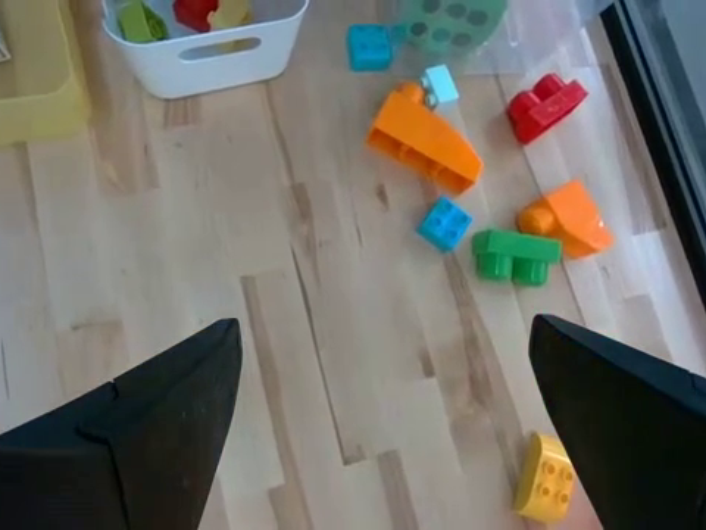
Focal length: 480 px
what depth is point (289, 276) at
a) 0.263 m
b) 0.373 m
b) 0.373 m
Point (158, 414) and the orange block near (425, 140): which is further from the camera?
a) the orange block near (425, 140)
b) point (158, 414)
a) the orange block near (425, 140)
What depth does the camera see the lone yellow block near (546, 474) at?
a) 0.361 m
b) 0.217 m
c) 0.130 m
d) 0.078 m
a) 0.361 m
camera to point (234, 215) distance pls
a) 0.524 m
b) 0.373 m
b) 0.373 m
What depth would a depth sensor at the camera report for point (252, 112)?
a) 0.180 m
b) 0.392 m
b) 0.392 m
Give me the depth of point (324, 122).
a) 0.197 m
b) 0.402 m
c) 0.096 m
b) 0.402 m
